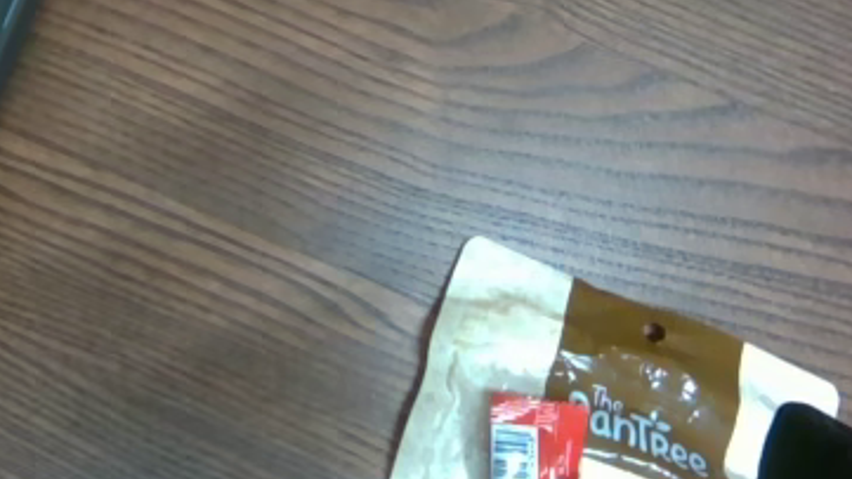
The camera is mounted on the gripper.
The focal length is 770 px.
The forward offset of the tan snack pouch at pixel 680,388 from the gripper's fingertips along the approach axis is 0.145 m.
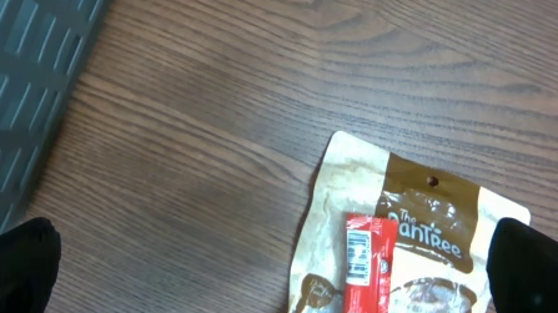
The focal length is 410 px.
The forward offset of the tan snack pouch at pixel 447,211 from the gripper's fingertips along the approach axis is 0.145 m.
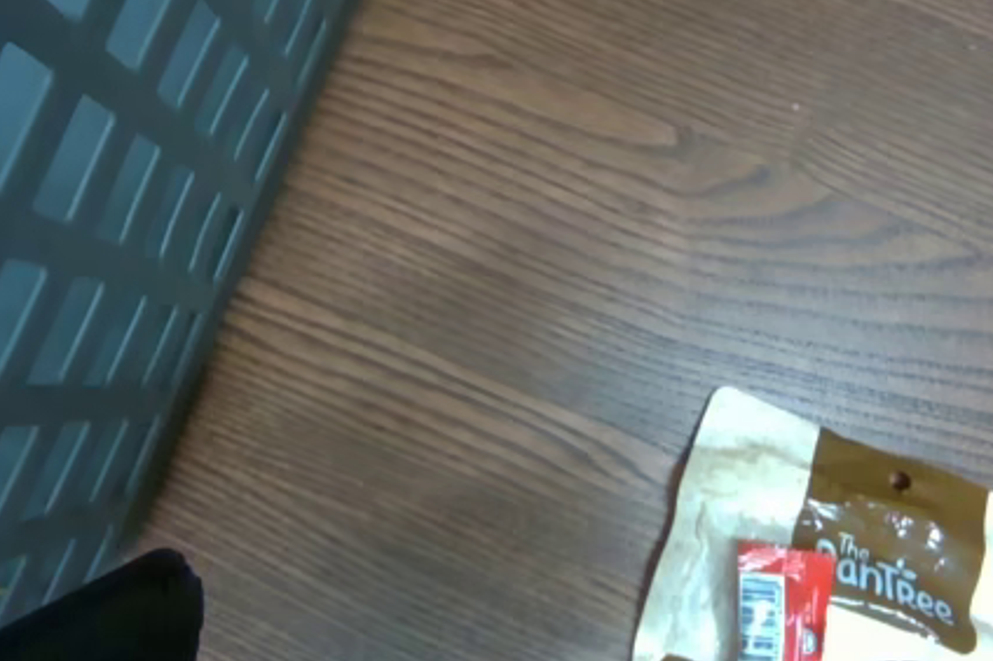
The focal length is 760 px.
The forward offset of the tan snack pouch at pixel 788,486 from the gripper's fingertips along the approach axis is 0.155 m.
